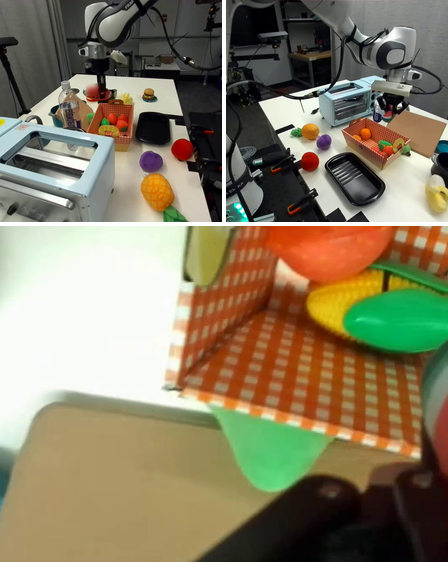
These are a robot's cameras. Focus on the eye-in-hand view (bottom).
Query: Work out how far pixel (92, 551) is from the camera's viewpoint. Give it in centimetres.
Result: 32.0
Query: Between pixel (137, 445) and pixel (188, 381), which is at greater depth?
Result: pixel (137, 445)
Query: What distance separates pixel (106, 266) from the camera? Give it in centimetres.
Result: 34.8
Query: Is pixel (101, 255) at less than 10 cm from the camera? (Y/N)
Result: N
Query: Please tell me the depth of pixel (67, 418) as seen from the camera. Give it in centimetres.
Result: 36.1
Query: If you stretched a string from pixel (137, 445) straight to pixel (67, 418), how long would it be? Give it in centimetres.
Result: 4.2
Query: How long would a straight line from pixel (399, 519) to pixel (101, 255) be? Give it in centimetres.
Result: 27.4
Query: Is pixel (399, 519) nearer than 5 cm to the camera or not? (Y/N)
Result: N
